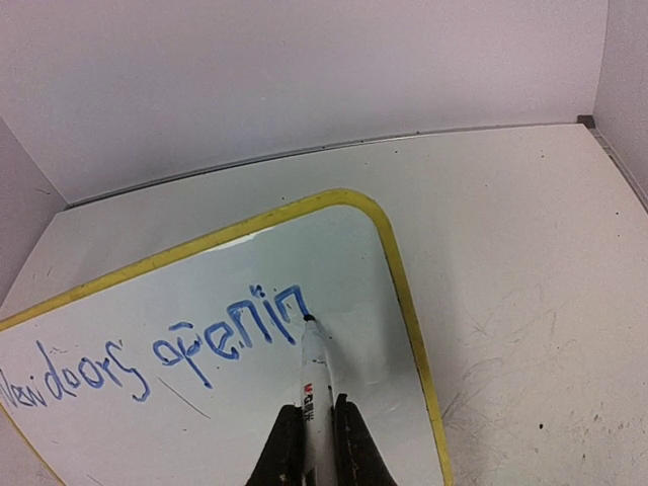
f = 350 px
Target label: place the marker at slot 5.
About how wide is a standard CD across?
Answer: about 12 centimetres
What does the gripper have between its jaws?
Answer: a white marker
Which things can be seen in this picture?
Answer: whiteboard, marker, blue handwriting, black gripper jaws, white table, pale walls
I need the actual distance from the glossy yellow-framed whiteboard located at (403, 294) to the spot at (279, 217), not the on-screen one.
Answer: 59 mm
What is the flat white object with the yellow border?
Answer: a whiteboard
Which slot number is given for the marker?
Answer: The marker should go at slot 5.
The white felt marker located at (316, 367) — depth?
Answer: 106 mm
what is distance of the glossy yellow-framed whiteboard located at (403, 294) to the camera
Answer: 140 mm
